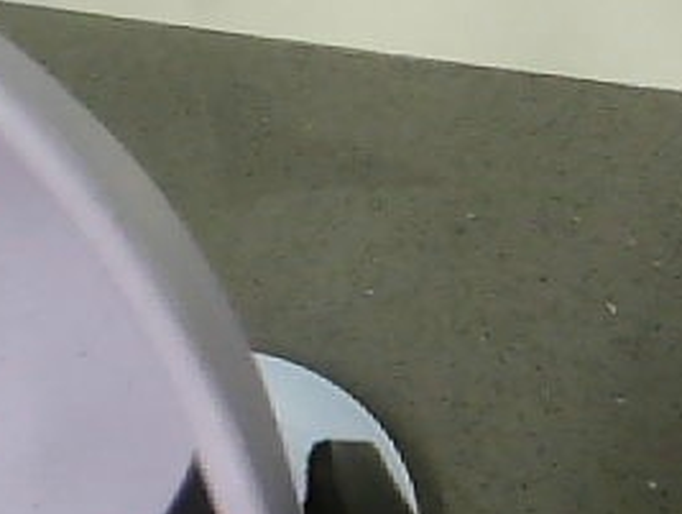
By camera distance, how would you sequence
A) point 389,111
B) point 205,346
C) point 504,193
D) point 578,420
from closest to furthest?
1. point 205,346
2. point 578,420
3. point 504,193
4. point 389,111

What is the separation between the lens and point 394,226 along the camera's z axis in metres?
0.724

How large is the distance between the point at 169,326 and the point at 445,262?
61.2 centimetres

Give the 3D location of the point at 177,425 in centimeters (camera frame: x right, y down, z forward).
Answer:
(-1.8, 1.8, 13.5)

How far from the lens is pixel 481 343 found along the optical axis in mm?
656

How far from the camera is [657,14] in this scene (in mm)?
754

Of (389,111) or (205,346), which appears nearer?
(205,346)

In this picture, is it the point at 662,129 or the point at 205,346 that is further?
the point at 662,129

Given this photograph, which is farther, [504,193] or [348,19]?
[348,19]

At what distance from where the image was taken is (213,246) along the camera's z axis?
2.374 feet

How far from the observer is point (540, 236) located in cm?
70.8

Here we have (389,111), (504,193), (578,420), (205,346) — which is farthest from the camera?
(389,111)

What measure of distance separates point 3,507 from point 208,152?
0.644m

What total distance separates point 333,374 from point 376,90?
23.8 cm

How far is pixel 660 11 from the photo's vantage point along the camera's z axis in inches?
29.60

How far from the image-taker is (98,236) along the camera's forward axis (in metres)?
0.092

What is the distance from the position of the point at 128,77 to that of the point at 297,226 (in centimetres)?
19.7

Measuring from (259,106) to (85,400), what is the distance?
684 millimetres

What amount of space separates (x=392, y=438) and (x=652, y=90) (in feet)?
1.005

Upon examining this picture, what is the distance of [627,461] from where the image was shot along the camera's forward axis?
1.964 ft

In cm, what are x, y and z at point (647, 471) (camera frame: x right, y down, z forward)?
(13.9, 9.8, 59.3)

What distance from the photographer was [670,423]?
61.2cm

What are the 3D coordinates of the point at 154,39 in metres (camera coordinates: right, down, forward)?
(-0.131, -0.152, 0.879)
